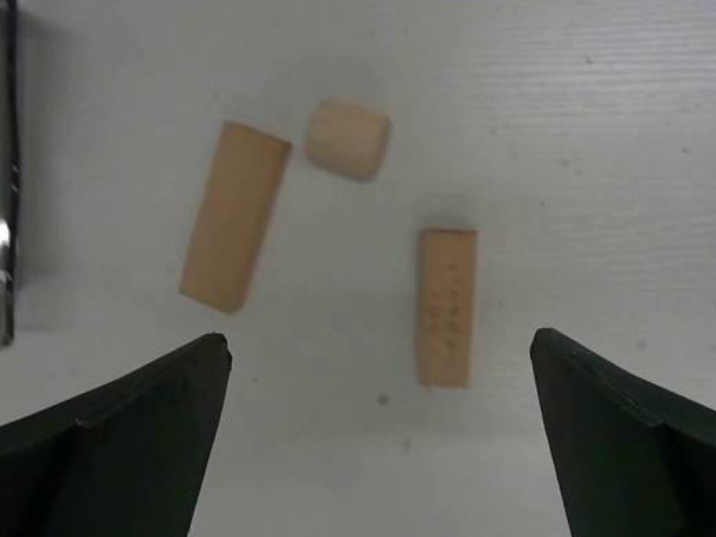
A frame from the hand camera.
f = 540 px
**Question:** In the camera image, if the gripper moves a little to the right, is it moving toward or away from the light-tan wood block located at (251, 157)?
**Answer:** away from

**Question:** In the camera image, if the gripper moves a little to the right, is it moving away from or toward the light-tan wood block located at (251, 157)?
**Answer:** away from

